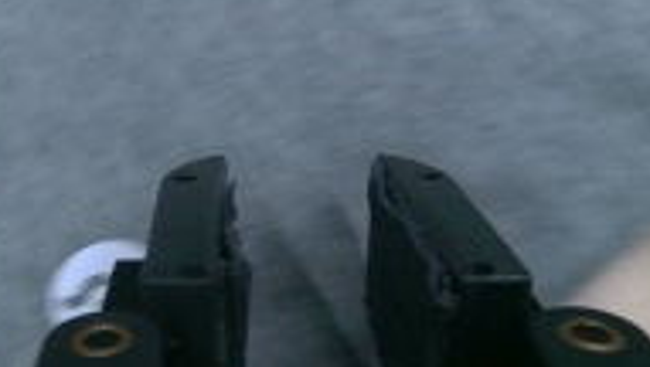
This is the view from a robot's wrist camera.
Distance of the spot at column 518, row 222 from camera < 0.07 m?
no
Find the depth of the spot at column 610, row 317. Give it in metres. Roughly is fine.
0.07 m
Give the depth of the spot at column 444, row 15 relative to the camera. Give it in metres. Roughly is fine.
0.15 m
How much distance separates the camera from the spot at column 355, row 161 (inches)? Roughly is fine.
6 in
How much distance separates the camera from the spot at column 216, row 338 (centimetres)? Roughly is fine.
7 cm
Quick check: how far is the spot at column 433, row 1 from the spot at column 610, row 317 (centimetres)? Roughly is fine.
10 cm
